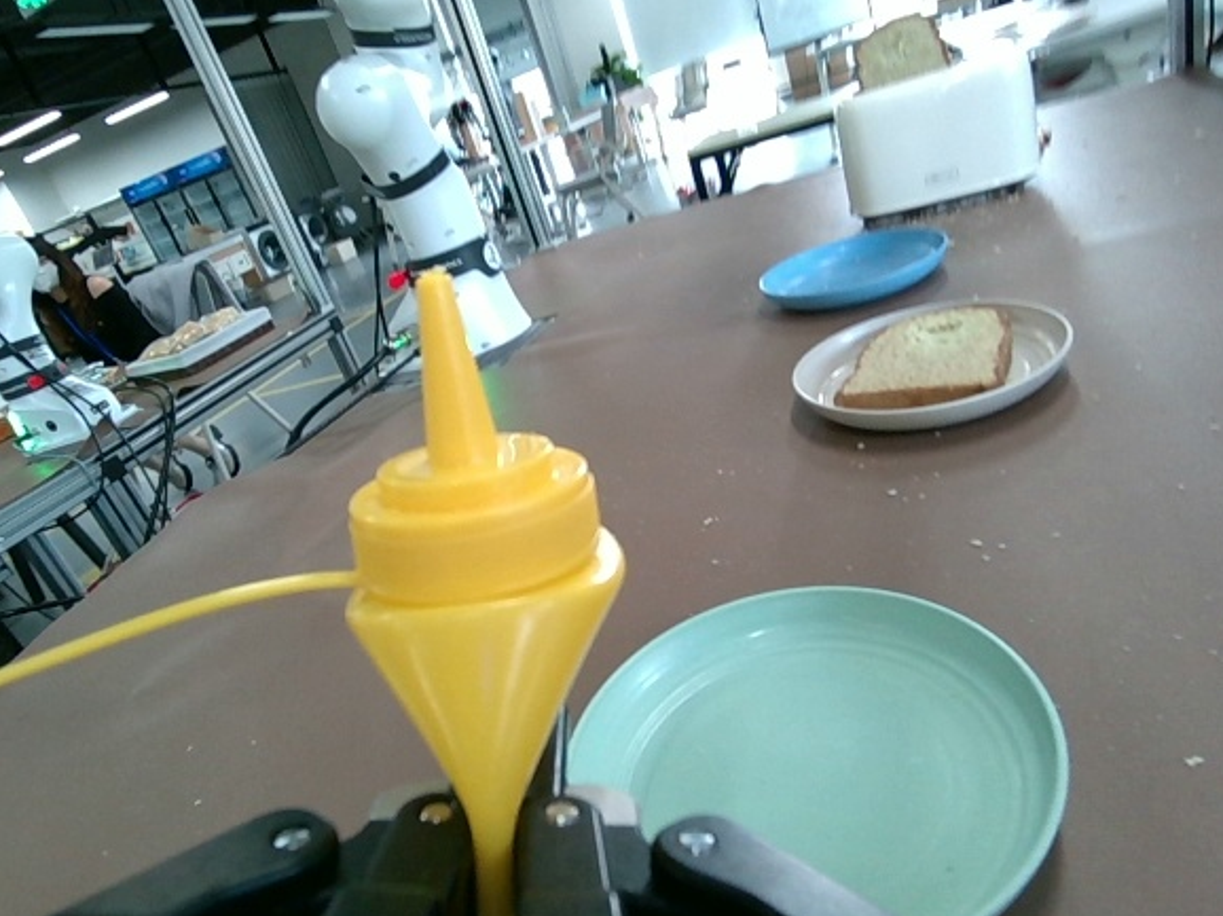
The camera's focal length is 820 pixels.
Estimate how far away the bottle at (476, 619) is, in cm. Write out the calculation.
Actual size ≈ 3.5 cm
Opposite edges: (357, 585), (585, 651)
Size in the image = √((585 − 357)² + (651 − 585)²) = 237 px
Distance = focal length × actual size ÷ size in the image = 820 × 3.5 ÷ 237 = 12.1 cm
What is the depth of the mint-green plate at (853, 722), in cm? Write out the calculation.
Actual size ≈ 19.5 cm
Opposite edges: (629, 661), (1061, 817)
Size in the image = √((1061 − 629)² + (817 − 661)²) = 459 px
Distance = focal length × actual size ÷ size in the image = 820 × 19.5 ÷ 459 = 34.8 cm
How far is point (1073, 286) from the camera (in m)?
0.702
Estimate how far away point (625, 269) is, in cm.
131.3
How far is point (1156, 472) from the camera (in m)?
0.449
